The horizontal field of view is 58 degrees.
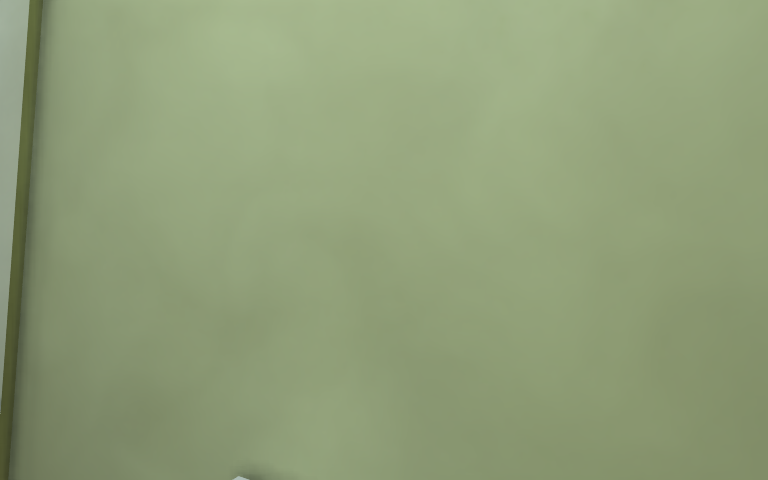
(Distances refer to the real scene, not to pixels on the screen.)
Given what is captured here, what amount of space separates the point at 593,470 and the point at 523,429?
5.26 inches

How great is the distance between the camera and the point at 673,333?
1.144 meters

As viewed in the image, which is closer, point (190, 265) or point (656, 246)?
point (656, 246)

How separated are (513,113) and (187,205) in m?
0.723

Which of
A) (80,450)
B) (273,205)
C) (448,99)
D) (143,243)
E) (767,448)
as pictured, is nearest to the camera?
(767,448)

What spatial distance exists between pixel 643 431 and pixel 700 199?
395mm

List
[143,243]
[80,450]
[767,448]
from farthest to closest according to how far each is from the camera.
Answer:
[80,450]
[143,243]
[767,448]

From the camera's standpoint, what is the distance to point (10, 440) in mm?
1747

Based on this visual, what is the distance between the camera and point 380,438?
1.356 meters

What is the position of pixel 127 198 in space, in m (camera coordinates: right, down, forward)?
(-0.575, -0.093, 1.568)

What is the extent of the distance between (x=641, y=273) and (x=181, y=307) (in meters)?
0.947

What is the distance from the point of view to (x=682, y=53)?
111.8cm

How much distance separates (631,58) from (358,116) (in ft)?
1.634

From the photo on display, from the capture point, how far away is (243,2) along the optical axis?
56.19 inches

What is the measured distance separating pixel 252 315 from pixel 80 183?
1.778 ft

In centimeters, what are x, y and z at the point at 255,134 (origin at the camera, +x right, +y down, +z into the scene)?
(-26.3, -21.6, 143.2)

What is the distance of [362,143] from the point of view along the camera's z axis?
52.78 inches

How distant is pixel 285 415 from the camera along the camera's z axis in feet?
4.714

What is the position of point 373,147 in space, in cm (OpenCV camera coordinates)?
(-2.0, -17.6, 133.2)

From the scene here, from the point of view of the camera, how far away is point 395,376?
1.338m

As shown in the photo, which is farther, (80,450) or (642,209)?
(80,450)

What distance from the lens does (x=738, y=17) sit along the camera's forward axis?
3.562 feet

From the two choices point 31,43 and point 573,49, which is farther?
point 31,43
